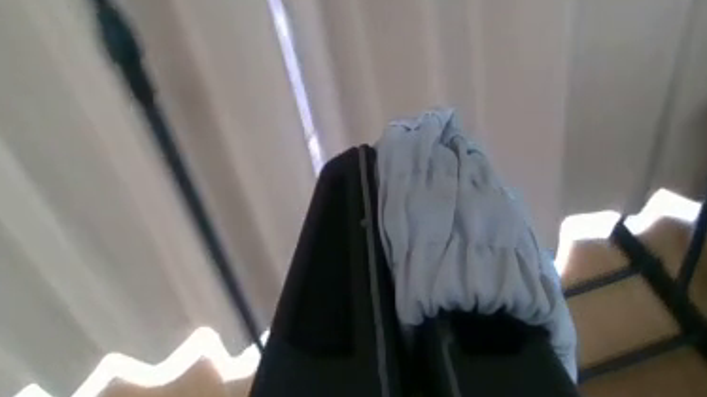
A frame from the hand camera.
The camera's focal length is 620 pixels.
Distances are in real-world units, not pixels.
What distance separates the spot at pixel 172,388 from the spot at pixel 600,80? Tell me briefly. About 0.99 m apart.
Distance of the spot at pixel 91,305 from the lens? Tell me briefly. Around 1.08 m.
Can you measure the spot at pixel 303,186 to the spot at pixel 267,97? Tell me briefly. Estimated: 0.17 m.
